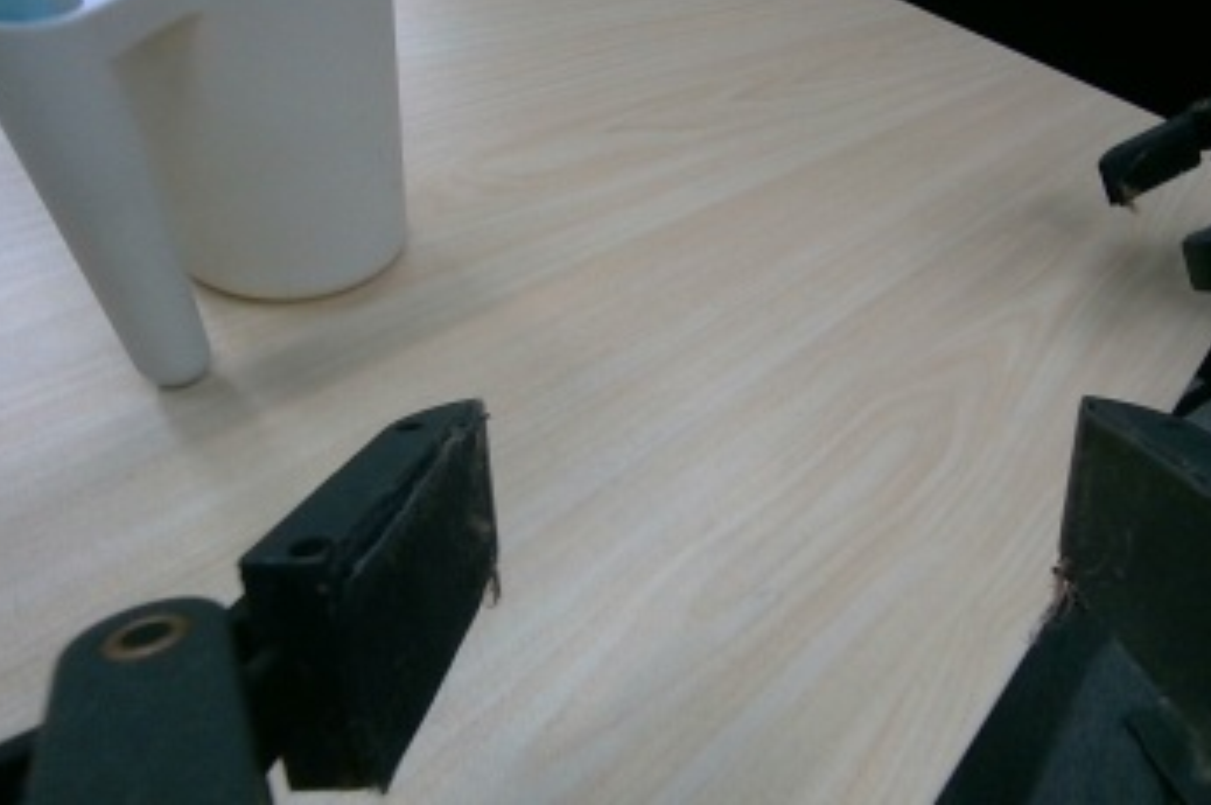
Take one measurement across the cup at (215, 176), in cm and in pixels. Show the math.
Physical size ~ 9.2 cm
Edges: (29, 176), (400, 176)
Apparent size = 400 - 29 = 371 px
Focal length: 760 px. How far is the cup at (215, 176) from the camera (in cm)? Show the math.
Distance from the camera = focal length * physical size / apparent size = 760 * 9.2 / 371 = 18.8 cm
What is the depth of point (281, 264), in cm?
21.9
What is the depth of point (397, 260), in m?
0.256
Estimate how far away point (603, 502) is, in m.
0.203
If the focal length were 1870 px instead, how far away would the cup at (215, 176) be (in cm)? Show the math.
Distance from the camera = focal length * physical size / apparent size = 1870 * 9.2 / 371 = 46.4 cm
